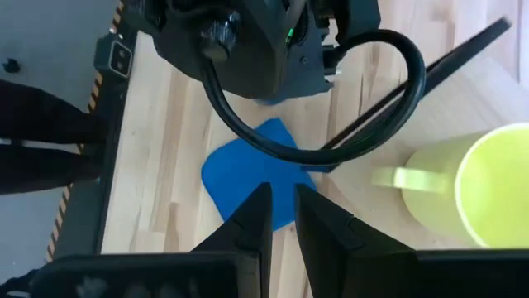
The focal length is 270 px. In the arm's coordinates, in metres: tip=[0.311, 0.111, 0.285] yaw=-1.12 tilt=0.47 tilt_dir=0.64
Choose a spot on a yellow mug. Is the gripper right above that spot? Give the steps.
Yellow mug: at (473, 179)
Going straight down, the gripper lands at: (289, 181)
Offset right in the image ~ 0.159 m
Offset up in the image ~ 0.005 m
Image right, in the arm's axes = (cos(yaw), sin(yaw)) = (cos(-1.12), sin(-1.12)) = (0.436, -0.900)
Image up, in the arm's axes = (-sin(yaw), cos(yaw)) = (0.900, 0.436)
Move = offset right * image right + offset up * image up = 0.159 * (0.436, -0.900) + 0.005 * (0.900, 0.436) = (0.074, -0.141) m
Target = tip + move = (0.311, 0.111) + (0.074, -0.141) = (0.385, -0.030) m
Distance to move = sqrt(0.074**2 + (-0.141)**2) = 0.159 m
Lined up (within 0.02 m)? 0.159 >= 0.02, so no
